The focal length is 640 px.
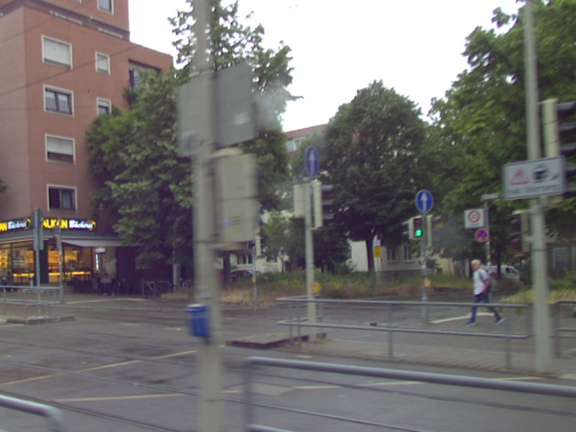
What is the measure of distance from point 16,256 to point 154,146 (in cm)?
1538

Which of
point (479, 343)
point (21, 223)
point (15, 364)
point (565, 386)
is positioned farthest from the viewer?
point (21, 223)

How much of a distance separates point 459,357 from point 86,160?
30.9 m

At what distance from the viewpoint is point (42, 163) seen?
34.7 m

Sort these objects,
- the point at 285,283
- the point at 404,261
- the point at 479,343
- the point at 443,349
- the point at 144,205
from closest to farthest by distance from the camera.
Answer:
the point at 443,349 < the point at 479,343 < the point at 144,205 < the point at 285,283 < the point at 404,261

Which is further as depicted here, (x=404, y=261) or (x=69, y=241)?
(x=404, y=261)

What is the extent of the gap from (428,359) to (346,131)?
32.1m

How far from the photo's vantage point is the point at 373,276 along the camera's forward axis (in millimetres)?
35725

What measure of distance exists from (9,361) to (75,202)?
1086 inches

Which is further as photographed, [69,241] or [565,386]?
[69,241]

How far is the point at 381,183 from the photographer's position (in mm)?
40635

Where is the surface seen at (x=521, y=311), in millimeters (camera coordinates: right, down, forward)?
(7213, 2982, 21927)

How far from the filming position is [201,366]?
31.4ft

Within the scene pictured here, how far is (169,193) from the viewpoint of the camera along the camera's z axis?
28.9 metres

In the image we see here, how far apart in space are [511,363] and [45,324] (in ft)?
38.0

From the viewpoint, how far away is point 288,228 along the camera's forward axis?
50.1 m

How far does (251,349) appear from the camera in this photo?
1166 cm

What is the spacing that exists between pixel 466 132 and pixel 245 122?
19521 millimetres

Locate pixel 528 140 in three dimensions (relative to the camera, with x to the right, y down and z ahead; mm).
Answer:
(7677, -2330, 23246)

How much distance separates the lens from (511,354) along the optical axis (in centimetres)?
1144

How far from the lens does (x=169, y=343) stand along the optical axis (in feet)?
41.2

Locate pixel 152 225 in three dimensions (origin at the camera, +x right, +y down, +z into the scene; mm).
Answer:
(-5771, 349, 27191)

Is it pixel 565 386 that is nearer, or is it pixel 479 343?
pixel 565 386
